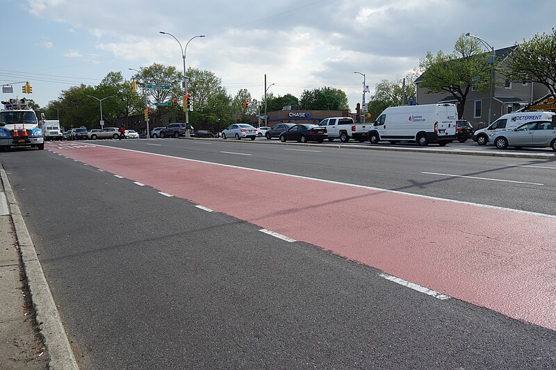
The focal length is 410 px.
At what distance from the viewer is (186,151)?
2298 centimetres

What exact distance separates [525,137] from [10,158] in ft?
85.8

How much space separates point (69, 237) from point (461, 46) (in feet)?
167

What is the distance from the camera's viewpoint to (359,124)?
31.4 m

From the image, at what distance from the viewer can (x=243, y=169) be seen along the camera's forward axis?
13727mm

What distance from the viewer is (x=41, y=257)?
5.18m

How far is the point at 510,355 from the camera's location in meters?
2.81

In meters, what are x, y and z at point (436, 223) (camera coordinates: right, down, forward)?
(2.41, 0.58, 6.30)

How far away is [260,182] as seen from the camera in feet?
35.7

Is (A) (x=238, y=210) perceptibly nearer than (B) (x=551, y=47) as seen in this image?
Yes

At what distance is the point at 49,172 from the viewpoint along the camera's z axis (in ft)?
47.1

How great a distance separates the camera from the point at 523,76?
3666cm

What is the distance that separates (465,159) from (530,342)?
1488cm

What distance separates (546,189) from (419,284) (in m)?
6.83

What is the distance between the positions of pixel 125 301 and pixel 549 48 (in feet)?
133

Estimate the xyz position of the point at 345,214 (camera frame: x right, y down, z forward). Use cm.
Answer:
(115, 49, 702)

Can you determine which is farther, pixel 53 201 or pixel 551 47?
pixel 551 47

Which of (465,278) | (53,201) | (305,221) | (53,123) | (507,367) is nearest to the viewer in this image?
(507,367)

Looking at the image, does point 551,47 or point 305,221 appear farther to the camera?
point 551,47

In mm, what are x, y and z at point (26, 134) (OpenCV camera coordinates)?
(-15805, -3183, 25969)

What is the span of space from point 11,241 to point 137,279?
8.14ft

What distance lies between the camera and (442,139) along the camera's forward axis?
2495 cm

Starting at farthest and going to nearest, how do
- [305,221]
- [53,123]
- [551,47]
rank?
1. [53,123]
2. [551,47]
3. [305,221]
